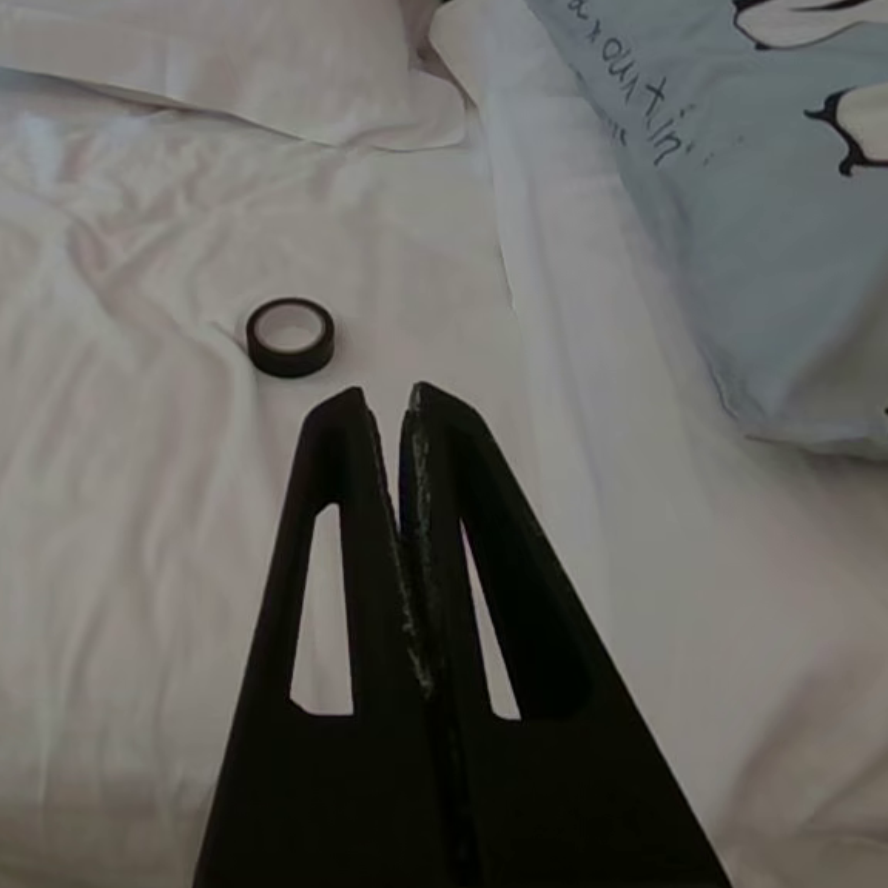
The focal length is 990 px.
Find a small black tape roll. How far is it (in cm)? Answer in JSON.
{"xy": [292, 338], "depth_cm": 62.3}
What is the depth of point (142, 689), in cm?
45.3
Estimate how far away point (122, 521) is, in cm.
51.4
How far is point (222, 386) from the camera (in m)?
0.594
